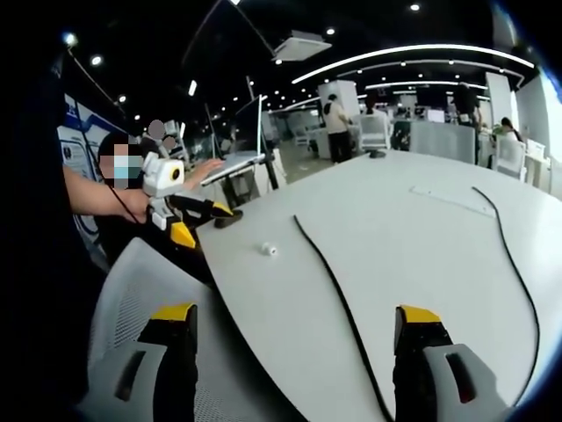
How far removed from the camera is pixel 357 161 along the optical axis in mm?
903

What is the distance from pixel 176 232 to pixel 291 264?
0.214m

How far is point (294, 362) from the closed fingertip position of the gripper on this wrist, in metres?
0.122

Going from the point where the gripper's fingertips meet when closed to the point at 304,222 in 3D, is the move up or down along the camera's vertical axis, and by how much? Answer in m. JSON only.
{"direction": "up", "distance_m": 0.051}

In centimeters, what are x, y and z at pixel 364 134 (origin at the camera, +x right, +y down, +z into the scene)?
(115.7, -130.3, 249.6)

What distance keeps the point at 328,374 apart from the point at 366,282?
15.2 centimetres

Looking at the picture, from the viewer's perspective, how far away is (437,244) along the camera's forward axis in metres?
0.274

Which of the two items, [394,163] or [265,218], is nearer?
[265,218]

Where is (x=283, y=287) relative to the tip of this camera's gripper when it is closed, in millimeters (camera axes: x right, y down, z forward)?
(-15, 53, 168)

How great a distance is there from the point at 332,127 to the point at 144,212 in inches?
143.36

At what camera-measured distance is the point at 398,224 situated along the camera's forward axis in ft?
1.201

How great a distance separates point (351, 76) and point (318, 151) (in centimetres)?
291.7

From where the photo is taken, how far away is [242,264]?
1.216 feet

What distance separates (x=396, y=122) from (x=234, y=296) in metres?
2.994

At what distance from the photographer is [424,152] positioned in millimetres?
855

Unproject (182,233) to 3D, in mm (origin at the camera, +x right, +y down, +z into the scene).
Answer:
(-175, 24, 265)

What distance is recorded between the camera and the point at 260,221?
1.718ft

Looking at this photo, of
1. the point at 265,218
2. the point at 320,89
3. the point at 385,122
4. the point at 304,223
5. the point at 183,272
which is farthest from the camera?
the point at 320,89

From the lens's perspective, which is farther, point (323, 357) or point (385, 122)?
point (385, 122)

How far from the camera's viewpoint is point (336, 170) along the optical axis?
31.89 inches

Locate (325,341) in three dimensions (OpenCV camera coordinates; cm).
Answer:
(4.4, 15.4, 19.3)

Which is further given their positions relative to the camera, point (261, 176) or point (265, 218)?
point (261, 176)

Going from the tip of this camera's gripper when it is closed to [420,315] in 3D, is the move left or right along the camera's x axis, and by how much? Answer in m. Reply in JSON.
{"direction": "right", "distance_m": 0.070}

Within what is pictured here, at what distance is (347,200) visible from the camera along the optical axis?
1.722 feet

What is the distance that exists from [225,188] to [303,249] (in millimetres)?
1699

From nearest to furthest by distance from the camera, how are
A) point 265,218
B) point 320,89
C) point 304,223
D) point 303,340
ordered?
point 303,340
point 304,223
point 265,218
point 320,89

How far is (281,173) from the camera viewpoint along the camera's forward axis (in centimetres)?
219.9
